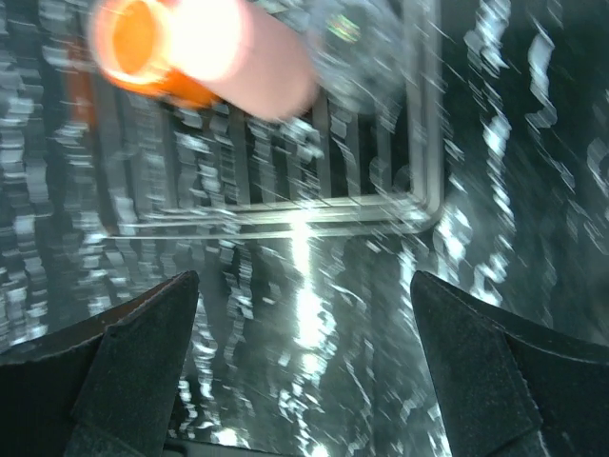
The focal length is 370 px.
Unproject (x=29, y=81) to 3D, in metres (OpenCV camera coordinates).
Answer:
(-0.368, -0.200, 0.486)

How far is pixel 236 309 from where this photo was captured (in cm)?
44.6

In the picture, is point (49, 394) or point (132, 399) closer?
point (49, 394)

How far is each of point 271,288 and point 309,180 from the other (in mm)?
131

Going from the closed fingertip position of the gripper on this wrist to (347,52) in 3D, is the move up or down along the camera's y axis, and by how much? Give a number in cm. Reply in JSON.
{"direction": "up", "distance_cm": 14.5}

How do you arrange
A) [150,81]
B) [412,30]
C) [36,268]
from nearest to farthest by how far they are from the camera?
[150,81] < [412,30] < [36,268]

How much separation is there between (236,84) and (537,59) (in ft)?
0.871

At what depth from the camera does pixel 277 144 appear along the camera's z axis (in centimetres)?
40.3

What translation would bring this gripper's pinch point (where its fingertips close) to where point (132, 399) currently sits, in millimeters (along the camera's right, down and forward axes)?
(-43, 23, -54)

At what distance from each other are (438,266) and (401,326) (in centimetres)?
7.5

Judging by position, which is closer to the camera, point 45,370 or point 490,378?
point 45,370

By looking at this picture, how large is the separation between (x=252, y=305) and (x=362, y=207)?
0.173m

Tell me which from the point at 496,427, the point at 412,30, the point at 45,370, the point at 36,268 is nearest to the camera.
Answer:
the point at 45,370

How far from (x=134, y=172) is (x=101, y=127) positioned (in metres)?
0.074

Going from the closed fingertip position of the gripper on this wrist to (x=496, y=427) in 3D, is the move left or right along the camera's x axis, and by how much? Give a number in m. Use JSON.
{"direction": "right", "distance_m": 0.045}

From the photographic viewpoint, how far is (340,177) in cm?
39.0

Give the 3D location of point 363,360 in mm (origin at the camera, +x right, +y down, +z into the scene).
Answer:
(60, 141, 410)

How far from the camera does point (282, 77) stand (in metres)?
0.299

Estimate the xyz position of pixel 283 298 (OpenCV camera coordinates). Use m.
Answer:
(-0.029, 0.075, 0.427)

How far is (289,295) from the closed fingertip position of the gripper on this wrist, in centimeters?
28.1

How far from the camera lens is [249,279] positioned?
0.436 m

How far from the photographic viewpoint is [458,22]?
1.112 feet

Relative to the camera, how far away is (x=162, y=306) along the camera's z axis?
11.4 cm

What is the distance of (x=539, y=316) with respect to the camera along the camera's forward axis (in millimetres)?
354

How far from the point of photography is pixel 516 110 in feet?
1.103

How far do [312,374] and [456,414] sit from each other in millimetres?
345

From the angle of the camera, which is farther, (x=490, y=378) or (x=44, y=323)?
(x=44, y=323)
